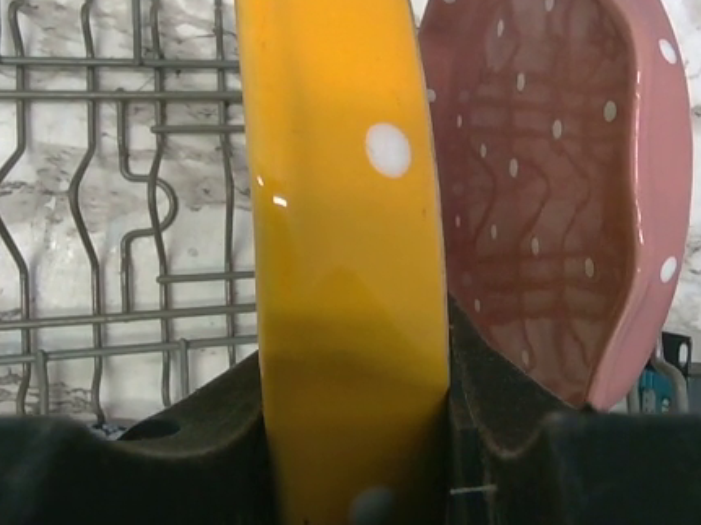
Out of the scalloped pinkish-red plate seen at (570,138) and the orange-yellow dotted plate seen at (335,203), closest to the camera is the orange-yellow dotted plate.
Out of the spot at (309,36) and the spot at (511,522), closest to the camera is the spot at (511,522).
Out of the spot at (547,368) and the spot at (290,309), closest to the camera is the spot at (290,309).
Out of the spot at (418,239) and the spot at (638,408), closest to the camera is the spot at (418,239).
